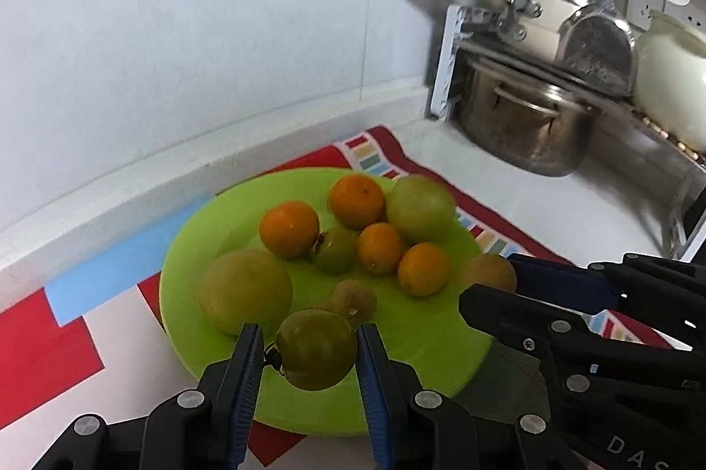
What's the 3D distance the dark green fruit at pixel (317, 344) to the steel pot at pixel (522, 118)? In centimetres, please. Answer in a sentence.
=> A string stretched from the dark green fruit at pixel (317, 344) to the steel pot at pixel (522, 118) would measure 37.1 centimetres.
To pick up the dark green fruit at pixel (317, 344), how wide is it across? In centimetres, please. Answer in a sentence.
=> Measured across, the dark green fruit at pixel (317, 344) comes to 2.5 centimetres.
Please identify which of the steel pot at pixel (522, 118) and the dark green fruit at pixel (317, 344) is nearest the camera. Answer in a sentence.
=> In the depth comparison of the steel pot at pixel (522, 118) and the dark green fruit at pixel (317, 344), the closer one is the dark green fruit.
